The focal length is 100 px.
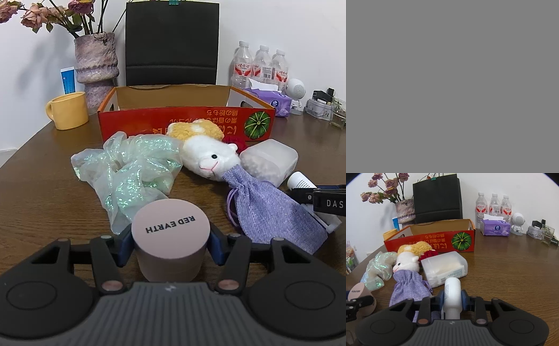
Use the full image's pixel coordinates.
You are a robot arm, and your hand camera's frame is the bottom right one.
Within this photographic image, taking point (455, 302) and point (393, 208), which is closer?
point (455, 302)

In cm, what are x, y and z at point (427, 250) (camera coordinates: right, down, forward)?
(-6.3, -4.7, 24.7)

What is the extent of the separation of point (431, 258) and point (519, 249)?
1.067 ft

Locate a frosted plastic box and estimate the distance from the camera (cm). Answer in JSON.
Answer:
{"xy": [444, 266], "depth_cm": 18.8}

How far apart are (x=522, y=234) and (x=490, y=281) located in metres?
0.484

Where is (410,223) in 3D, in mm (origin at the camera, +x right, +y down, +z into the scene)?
(-266, -290, 540)

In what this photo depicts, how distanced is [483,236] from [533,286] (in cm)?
33.3

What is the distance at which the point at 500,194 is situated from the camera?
0.411m

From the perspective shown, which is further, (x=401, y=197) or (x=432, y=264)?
(x=401, y=197)

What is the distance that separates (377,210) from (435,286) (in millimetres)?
961

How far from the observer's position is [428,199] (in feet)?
1.351

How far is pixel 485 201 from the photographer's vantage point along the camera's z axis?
1.400ft

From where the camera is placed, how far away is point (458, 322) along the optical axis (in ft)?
0.182

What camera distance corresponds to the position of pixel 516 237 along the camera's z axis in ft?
1.365

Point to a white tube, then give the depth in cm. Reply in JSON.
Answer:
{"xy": [452, 292], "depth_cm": 13.0}

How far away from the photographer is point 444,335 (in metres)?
0.044

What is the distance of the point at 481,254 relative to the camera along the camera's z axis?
0.293 meters

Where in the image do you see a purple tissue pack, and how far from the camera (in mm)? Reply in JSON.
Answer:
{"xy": [495, 228], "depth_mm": 406}

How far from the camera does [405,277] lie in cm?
17.8

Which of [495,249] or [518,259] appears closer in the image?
[518,259]
